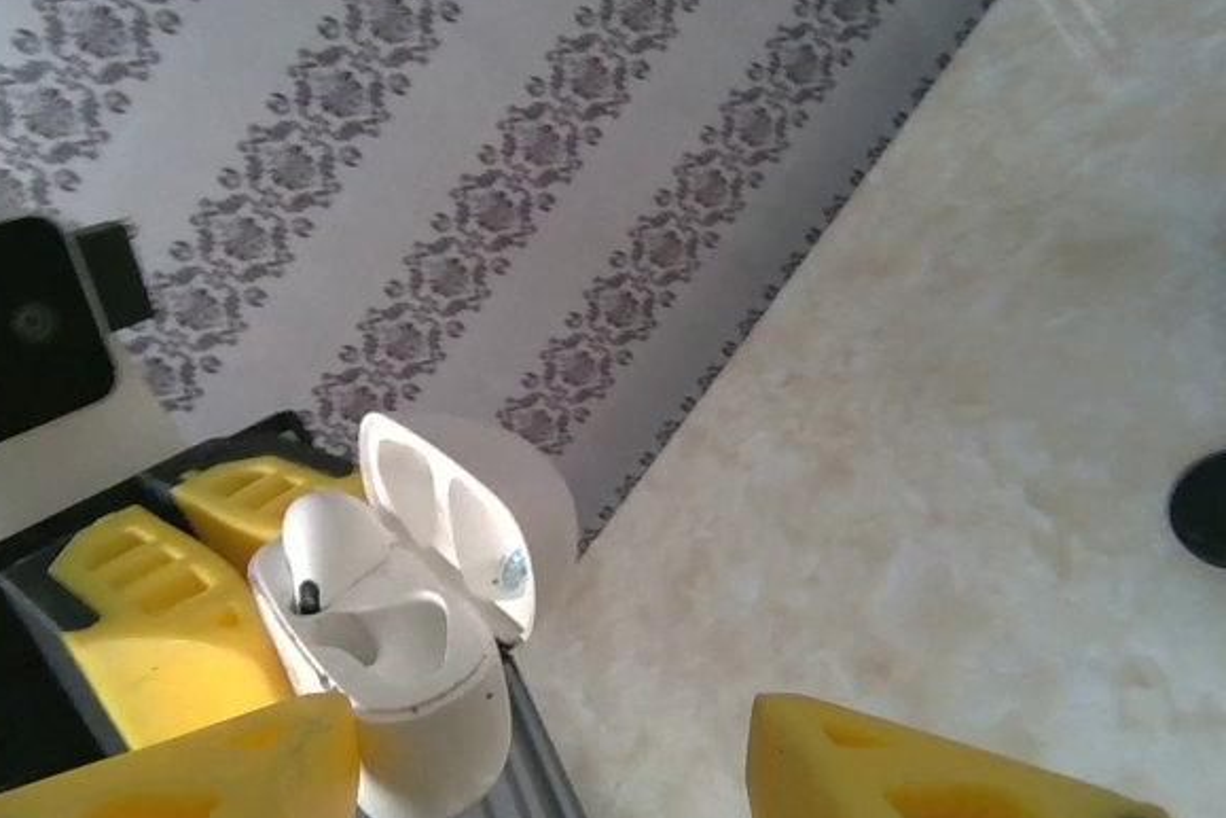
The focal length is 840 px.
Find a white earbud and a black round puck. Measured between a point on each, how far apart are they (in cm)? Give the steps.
White earbud: pixel (333, 539), depth ≈ 11.3 cm
Black round puck: pixel (1199, 490), depth ≈ 32.4 cm
Offset in the image plane ≈ 28.5 cm
Depth offset = 32.4 - 11.3 = 21.1 cm
Distance = √(offset in the image plane² + depth offset²) = √(28.5² + 21.1²) = 35.5 cm
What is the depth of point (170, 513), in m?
0.168
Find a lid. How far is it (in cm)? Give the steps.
Location: (475, 496)
Edges: (399, 417), (552, 579)
Apparent span = √((552 - 399)² + (579 - 417)²) = 223 px
Real span ≈ 3.1 cm
Depth = focal length × real span / apparent span = 840 × 3.1 / 223 = 11.7 cm
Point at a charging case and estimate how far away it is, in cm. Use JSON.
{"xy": [433, 564], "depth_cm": 11.5}
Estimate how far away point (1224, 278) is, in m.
0.378
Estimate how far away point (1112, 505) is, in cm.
36.6
